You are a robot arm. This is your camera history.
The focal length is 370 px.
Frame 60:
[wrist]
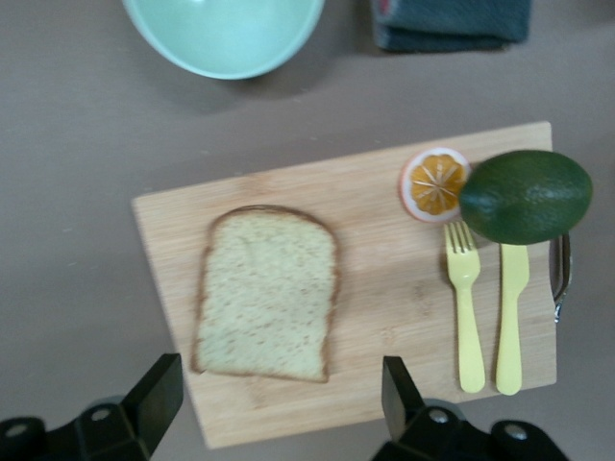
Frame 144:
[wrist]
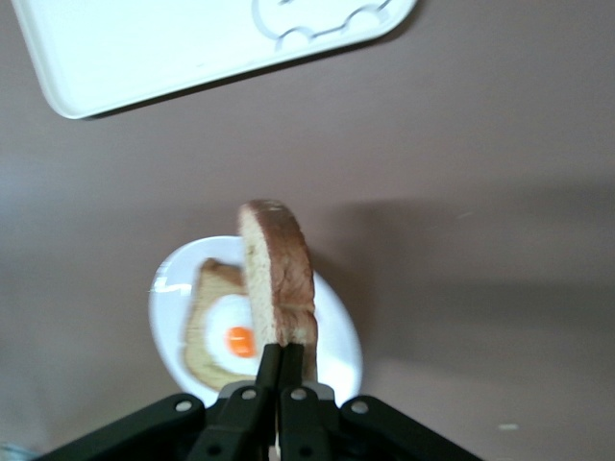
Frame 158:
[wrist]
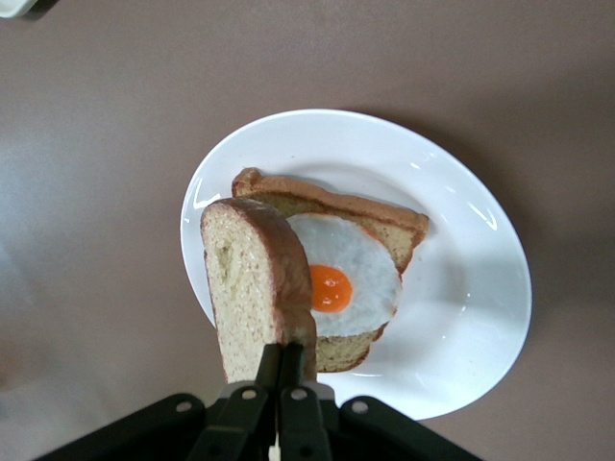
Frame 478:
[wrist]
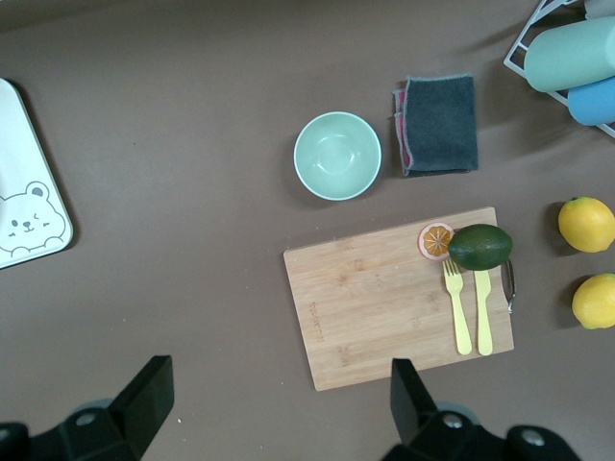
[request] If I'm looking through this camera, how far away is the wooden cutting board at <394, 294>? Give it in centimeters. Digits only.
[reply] 58
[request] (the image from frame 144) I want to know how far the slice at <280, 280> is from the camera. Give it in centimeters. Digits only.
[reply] 15
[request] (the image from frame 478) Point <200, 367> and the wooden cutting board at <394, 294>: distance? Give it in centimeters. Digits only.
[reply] 34
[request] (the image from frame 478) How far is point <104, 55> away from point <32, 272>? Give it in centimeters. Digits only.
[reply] 36
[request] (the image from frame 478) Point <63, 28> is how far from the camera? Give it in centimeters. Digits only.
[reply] 54
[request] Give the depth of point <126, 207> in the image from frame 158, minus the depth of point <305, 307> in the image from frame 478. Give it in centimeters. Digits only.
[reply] -26
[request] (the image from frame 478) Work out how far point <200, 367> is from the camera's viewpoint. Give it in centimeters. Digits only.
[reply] 61
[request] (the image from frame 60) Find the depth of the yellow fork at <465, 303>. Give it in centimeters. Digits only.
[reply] 31
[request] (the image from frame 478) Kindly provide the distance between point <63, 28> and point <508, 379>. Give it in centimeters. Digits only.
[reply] 88
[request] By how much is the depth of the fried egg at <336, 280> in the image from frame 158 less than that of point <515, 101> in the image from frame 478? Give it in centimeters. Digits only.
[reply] 36
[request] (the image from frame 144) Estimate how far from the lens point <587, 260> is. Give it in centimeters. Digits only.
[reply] 27
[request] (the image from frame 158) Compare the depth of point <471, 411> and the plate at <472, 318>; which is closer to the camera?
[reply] plate at <472, 318>
